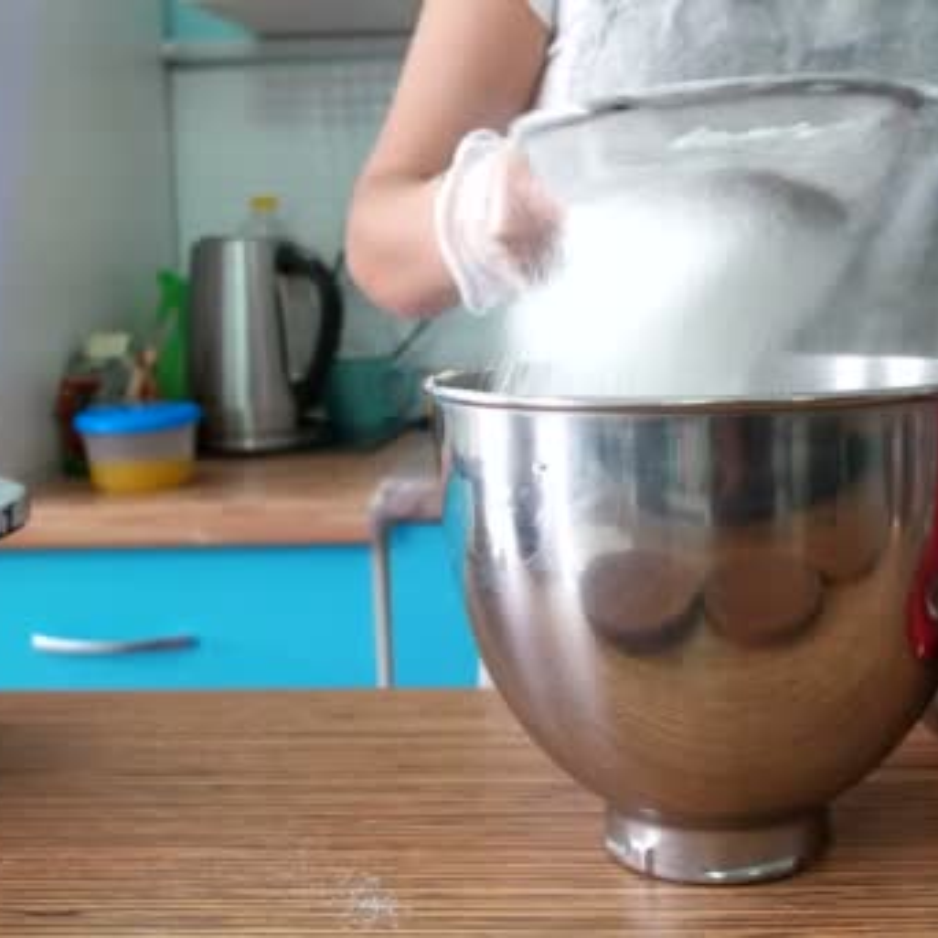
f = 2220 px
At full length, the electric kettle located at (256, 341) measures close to 0.7 ft.
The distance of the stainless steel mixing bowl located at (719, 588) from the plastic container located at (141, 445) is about 3.7 ft.
